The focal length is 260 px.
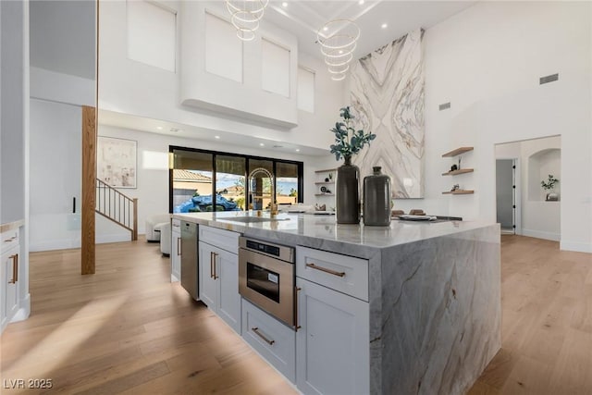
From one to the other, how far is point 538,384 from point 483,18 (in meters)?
7.45

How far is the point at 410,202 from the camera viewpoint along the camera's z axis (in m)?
7.17

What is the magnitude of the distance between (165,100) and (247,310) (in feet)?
17.2

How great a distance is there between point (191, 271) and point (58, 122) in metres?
2.81

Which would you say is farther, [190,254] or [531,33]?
[531,33]

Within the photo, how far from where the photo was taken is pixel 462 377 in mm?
1234

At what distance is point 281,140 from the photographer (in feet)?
23.9

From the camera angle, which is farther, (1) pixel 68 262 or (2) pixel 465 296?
(1) pixel 68 262

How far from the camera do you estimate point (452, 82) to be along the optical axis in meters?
6.40

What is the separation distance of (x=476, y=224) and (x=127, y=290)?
10.4 ft

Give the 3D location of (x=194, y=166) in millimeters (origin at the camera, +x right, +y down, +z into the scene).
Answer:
(-2814, -848, 7180)

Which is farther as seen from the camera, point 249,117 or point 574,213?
point 249,117

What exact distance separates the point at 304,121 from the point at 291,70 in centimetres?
153

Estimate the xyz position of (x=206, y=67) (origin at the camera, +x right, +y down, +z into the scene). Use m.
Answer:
(-1.90, -2.76, 5.51)

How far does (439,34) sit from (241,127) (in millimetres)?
5625

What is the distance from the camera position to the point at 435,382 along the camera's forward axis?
3.38ft

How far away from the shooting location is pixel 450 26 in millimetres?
6457

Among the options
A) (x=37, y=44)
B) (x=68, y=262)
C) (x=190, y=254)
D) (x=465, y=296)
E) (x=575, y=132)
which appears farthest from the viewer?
(x=575, y=132)

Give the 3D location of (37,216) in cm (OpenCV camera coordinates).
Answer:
(-325, 23, 325)

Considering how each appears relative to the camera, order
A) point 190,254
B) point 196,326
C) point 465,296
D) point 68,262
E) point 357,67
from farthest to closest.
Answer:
point 357,67
point 68,262
point 190,254
point 196,326
point 465,296

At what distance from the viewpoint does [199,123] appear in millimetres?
5758

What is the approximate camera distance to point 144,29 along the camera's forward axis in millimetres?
5223

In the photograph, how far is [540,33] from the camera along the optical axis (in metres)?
5.07
